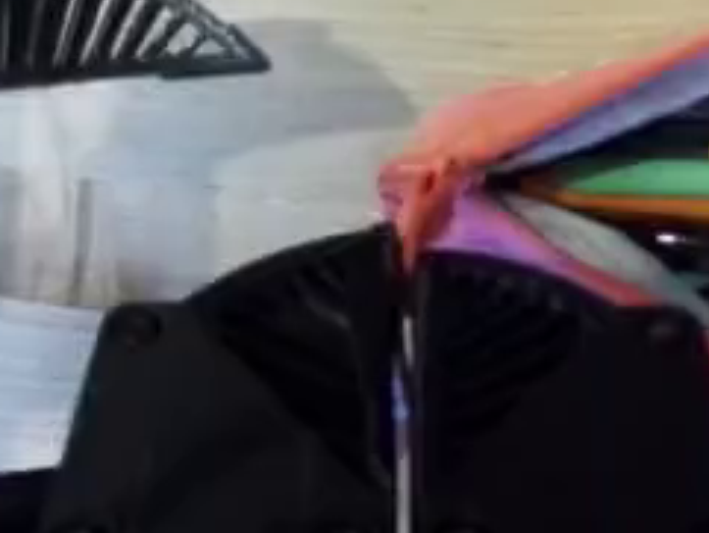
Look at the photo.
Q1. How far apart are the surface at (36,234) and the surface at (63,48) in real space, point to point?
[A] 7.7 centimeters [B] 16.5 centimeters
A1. B

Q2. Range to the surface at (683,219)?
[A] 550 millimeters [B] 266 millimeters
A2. B

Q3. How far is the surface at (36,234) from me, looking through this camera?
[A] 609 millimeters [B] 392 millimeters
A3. B

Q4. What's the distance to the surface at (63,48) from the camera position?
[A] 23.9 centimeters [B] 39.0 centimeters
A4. A

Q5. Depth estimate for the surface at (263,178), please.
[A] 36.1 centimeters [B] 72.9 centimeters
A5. A

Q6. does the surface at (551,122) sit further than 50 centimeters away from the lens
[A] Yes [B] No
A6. B

